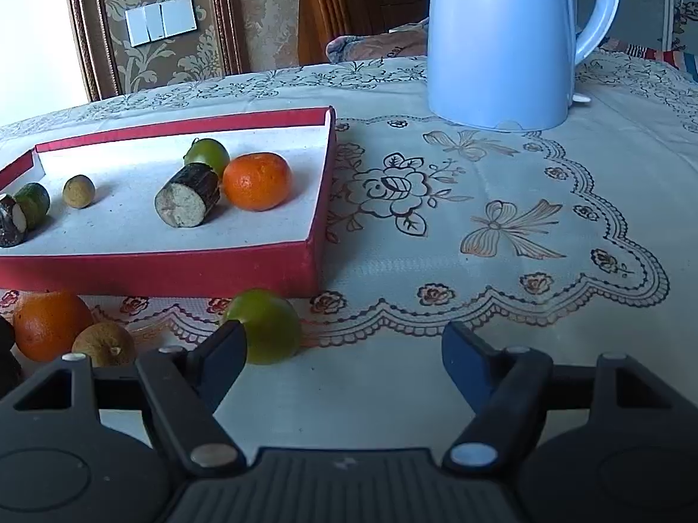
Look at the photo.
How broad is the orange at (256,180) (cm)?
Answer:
4.5 cm
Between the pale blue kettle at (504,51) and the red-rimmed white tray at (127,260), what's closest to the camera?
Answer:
the red-rimmed white tray
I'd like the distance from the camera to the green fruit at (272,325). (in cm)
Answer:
16.8 cm
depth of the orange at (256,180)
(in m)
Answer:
0.269 m
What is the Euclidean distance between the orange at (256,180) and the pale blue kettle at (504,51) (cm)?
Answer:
24.6 cm
